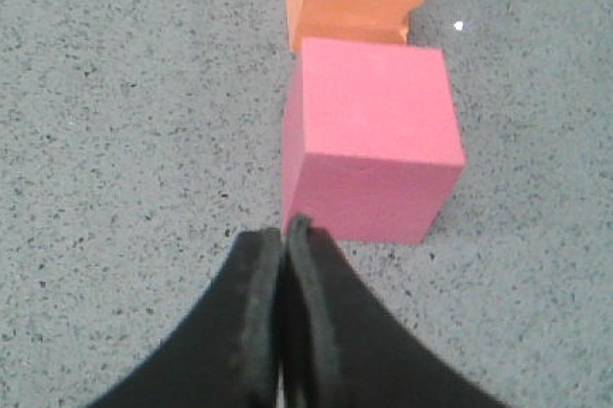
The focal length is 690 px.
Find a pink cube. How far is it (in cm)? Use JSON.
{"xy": [373, 149], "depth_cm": 25.0}
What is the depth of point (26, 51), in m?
0.337
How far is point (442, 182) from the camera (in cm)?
25.7
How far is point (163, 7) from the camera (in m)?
0.369
